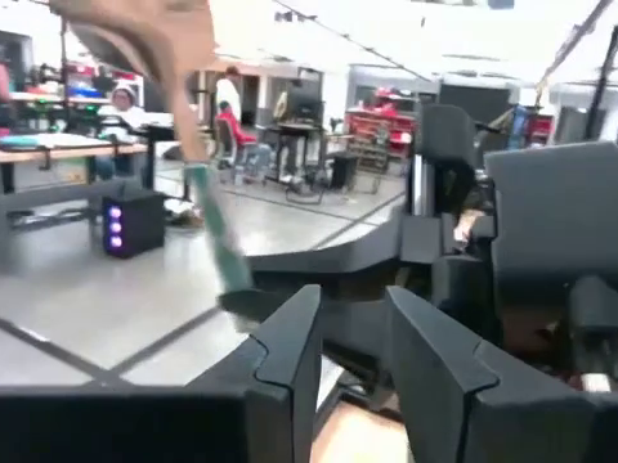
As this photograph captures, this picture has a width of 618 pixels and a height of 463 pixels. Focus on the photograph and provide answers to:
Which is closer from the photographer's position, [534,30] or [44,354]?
[44,354]

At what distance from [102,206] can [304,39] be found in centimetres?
360.8

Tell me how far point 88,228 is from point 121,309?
1631mm

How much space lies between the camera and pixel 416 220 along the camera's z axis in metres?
0.17

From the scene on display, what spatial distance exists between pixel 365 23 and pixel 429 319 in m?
6.01

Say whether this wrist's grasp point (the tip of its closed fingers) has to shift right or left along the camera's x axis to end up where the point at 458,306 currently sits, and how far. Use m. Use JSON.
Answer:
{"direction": "right", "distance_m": 0.040}

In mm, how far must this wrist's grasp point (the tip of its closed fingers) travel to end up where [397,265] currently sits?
61

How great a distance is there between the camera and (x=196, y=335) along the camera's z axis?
8.079 ft

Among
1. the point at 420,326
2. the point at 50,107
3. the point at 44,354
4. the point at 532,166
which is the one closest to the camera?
the point at 420,326

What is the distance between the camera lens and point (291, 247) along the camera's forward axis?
3946 mm

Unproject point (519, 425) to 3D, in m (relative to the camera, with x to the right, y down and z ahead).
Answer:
(0.025, 0.023, 0.047)

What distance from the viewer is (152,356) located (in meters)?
2.21

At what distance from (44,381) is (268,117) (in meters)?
4.61

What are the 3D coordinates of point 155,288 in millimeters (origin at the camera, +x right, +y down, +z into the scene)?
(-1089, 407, 2978)

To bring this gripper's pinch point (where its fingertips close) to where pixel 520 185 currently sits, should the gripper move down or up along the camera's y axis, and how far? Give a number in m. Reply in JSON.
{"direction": "up", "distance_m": 0.034}

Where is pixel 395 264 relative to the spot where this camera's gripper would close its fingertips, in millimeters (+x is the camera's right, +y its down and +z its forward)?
(21, -7, 56)

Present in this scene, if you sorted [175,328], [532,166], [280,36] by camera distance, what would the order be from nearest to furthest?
[532,166], [175,328], [280,36]

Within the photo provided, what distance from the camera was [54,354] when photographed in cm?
214.5

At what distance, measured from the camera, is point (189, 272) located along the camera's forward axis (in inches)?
130.46

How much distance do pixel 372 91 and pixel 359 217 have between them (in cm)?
184.1

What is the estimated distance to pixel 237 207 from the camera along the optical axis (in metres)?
5.08

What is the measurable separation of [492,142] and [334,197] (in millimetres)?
3333

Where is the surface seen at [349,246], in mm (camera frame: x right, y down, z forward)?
(17, 6, 178)

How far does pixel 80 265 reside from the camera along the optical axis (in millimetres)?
3202

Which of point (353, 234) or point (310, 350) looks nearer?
point (310, 350)

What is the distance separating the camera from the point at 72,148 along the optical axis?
3012 mm
